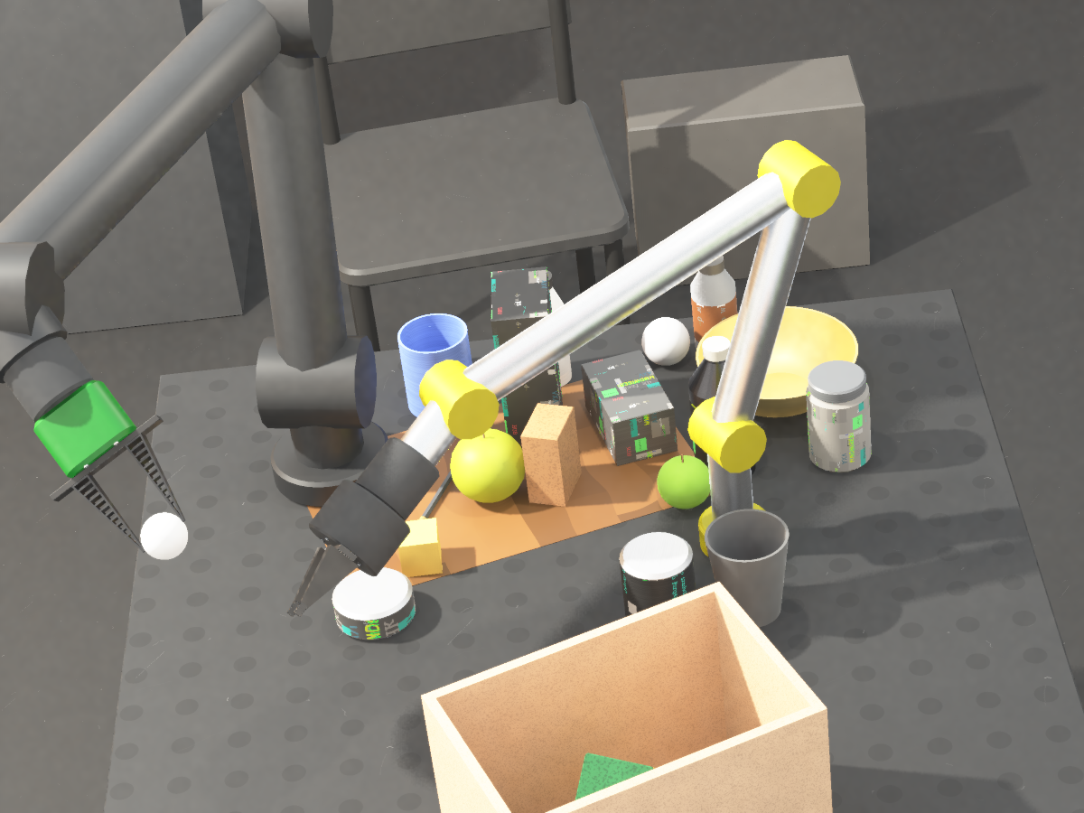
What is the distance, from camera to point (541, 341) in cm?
257.9

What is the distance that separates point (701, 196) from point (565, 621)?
1816mm

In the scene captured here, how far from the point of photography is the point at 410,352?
3001mm

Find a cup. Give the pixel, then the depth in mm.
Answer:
[750,560], 2634 mm

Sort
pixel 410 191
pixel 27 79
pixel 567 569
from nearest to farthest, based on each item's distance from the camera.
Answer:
pixel 567 569 → pixel 410 191 → pixel 27 79

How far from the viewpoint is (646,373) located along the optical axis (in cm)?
297.8

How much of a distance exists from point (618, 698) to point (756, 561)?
27.4cm

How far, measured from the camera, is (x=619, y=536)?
2.844 m

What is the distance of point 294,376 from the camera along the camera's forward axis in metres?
2.868

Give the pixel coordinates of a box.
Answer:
(629, 407)

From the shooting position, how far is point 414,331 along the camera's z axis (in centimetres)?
305.8

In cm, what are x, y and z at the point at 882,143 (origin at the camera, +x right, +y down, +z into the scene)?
(63.0, -48.8, 486.8)

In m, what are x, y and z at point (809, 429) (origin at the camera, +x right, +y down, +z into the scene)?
(0.294, 0.025, 2.882)

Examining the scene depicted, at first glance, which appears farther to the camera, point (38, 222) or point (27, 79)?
point (27, 79)

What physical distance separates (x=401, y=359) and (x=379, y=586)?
36.5cm

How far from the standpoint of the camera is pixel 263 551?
2.886 metres

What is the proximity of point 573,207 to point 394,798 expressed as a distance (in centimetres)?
153.5

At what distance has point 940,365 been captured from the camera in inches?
119.62

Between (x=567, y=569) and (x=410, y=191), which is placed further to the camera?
(x=410, y=191)
